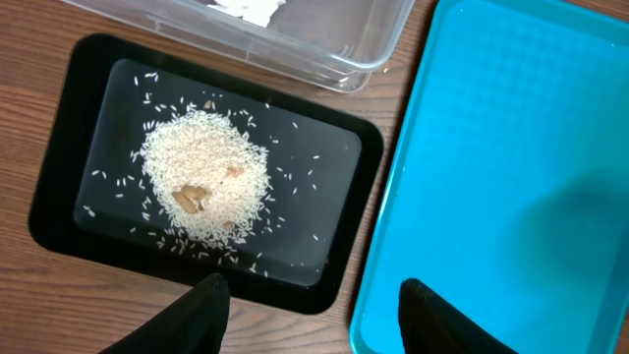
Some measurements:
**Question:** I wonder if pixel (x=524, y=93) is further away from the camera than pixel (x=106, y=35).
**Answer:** Yes

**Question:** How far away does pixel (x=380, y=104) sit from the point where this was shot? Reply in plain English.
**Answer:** Roughly 32.0 cm.

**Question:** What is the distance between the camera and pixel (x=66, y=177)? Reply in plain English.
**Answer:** It's about 27.9 cm away.

